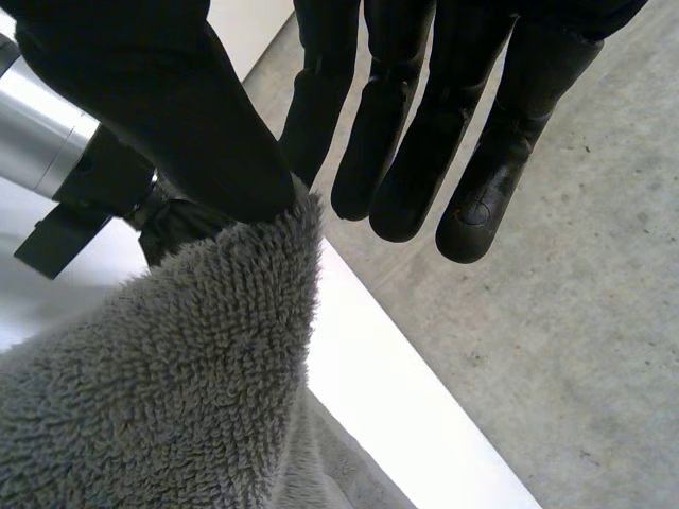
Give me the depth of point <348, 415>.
0.460m
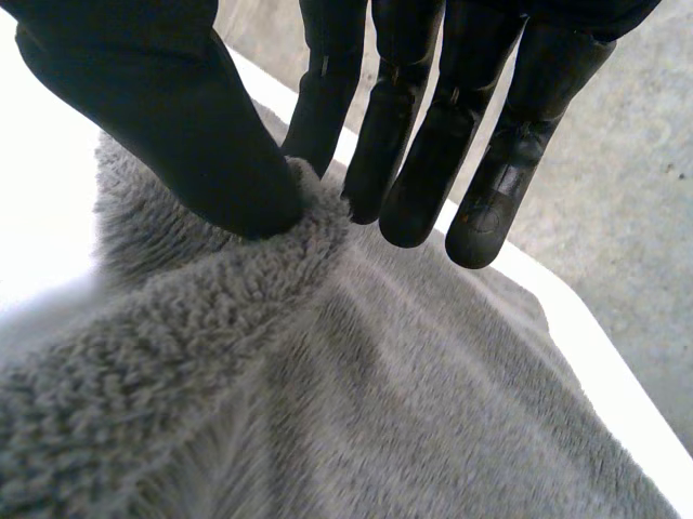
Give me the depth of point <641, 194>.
0.593m
